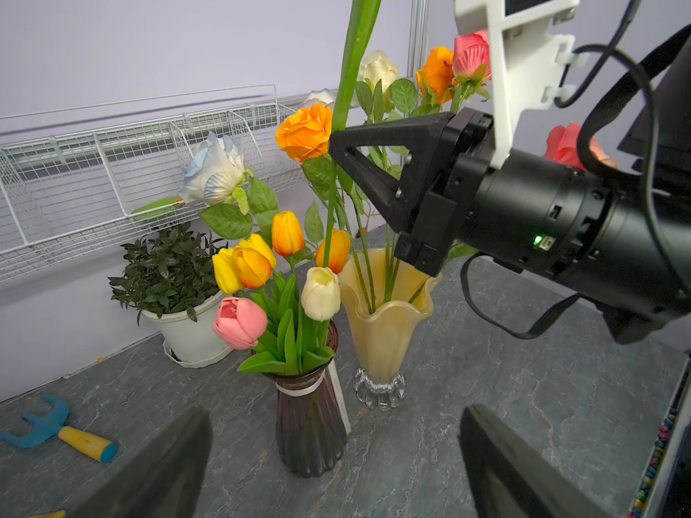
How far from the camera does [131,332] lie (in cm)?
61.0

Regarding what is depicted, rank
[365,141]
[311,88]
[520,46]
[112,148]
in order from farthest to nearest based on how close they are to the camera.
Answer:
[311,88], [112,148], [365,141], [520,46]

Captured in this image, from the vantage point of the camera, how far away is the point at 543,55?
0.130 metres

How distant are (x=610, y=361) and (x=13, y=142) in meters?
1.038

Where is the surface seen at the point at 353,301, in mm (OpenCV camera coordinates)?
(10, 50, 370)

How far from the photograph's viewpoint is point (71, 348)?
0.548m

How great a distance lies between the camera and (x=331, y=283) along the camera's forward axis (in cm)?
23.1

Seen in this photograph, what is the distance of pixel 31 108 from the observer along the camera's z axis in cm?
40.4

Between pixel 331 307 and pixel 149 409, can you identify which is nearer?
pixel 331 307

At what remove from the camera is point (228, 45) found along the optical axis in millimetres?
530

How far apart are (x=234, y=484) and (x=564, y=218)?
0.483 m

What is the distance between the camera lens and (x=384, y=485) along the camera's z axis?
1.324ft

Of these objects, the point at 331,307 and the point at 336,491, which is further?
the point at 336,491

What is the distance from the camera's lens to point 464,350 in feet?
1.891

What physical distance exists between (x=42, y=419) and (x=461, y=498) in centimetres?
65.3

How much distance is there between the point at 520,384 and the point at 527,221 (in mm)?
483

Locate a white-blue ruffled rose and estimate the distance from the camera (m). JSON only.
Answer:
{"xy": [217, 173], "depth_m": 0.293}

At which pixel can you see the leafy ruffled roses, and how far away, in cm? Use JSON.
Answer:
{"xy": [306, 132], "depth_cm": 34.2}

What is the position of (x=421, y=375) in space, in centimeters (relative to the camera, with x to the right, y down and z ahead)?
(13.4, 19.6, 53.4)
